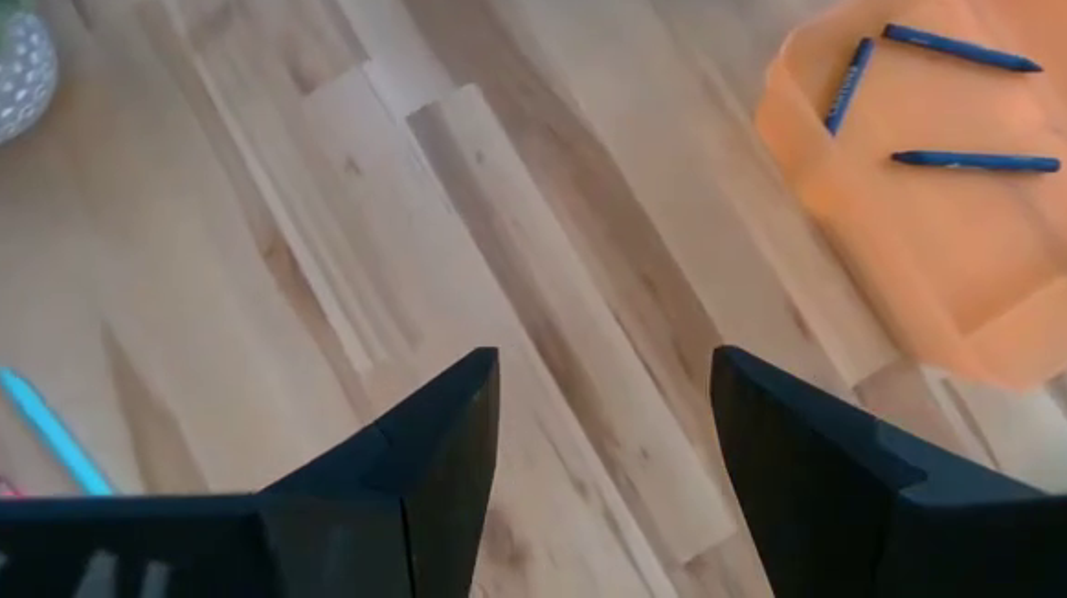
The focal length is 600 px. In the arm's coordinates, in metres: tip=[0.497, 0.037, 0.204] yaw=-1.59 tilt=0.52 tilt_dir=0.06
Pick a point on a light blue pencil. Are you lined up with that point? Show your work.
Light blue pencil: pixel (24, 397)
Where the gripper would land: (595, 366)
Offset right in the picture ≈ -0.299 m
Offset up in the picture ≈ -0.017 m
Picture right, in the arm's axes = (cos(yaw), sin(yaw)) = (cos(-1.59), sin(-1.59)) = (-0.019, -1.000)
Picture up, in the arm's axes = (-sin(yaw), cos(yaw)) = (1.000, -0.019)
Move = offset right * picture right + offset up * picture up = -0.299 * (-0.019, -1.000) + (-0.017) * (1.000, -0.019) = (-0.011, 0.299) m
Target = tip + move = (0.497, 0.037) + (-0.011, 0.299) = (0.486, 0.336) m
Distance to move = sqrt((-0.011)^2 + 0.299^2) = 0.299 m
Lined up (within 0.02 m)? 0.299 >= 0.02, so no
